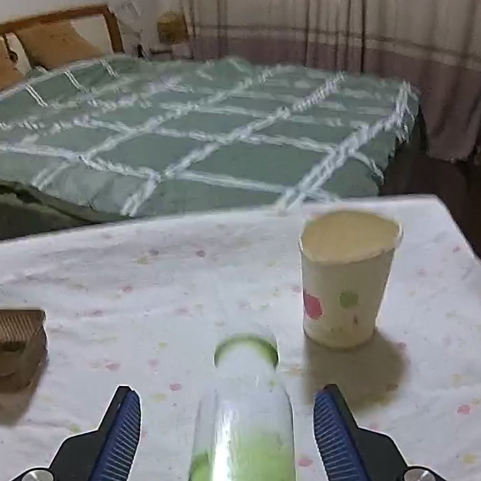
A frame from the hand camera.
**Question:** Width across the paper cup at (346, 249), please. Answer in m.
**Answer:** approximately 0.056 meters

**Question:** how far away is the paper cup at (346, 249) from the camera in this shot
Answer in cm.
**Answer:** approximately 26.2 centimeters

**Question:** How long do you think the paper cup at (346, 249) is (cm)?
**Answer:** approximately 9.7 centimeters

